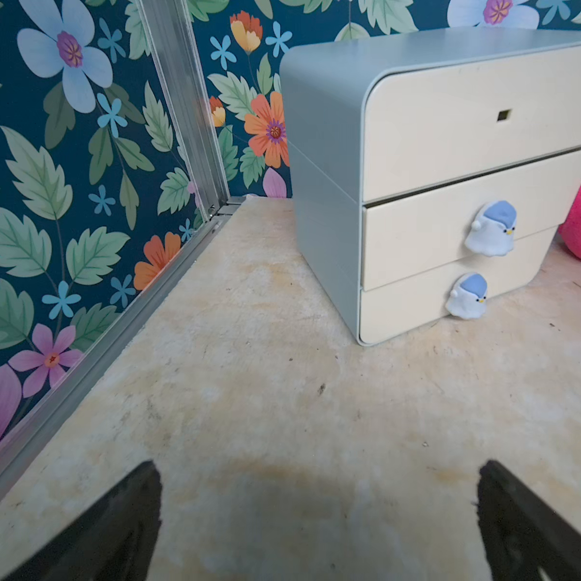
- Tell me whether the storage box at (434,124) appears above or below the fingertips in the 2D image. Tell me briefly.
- The storage box at (434,124) appears above the fingertips in the 2D image.
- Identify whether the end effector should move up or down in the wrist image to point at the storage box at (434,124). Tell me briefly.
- Up in the wrist-cam view.
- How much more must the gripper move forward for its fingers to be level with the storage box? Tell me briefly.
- 11.6 cm or so.
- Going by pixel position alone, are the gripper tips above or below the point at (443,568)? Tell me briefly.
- The gripper tips appear above the point at (443,568) in the image.
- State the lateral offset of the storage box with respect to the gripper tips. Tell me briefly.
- About 5.1 cm right.
